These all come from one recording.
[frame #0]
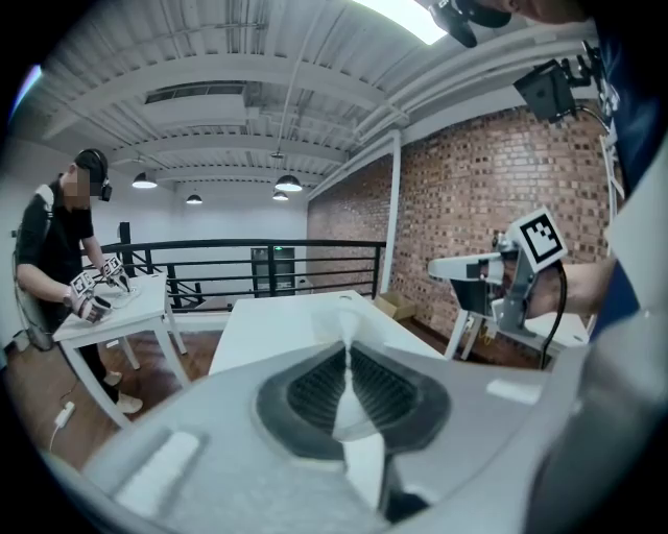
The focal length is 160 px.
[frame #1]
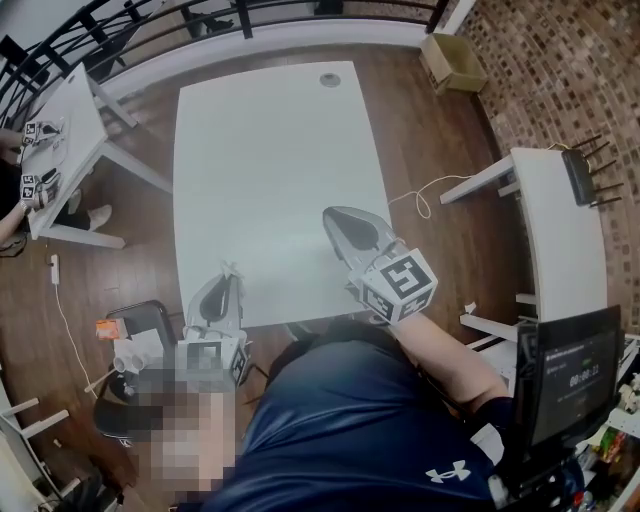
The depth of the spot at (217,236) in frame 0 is 451 cm.
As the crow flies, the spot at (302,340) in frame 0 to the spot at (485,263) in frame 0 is 47 cm.
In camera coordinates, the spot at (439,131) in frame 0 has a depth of 120 cm.
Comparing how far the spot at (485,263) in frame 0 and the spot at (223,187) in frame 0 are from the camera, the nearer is the spot at (485,263) in frame 0.
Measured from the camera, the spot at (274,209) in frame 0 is 522 cm away.
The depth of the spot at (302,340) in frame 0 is 44 cm.
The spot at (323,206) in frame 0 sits 424 cm from the camera.
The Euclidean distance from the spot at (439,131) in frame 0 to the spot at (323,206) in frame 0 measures 340 cm.
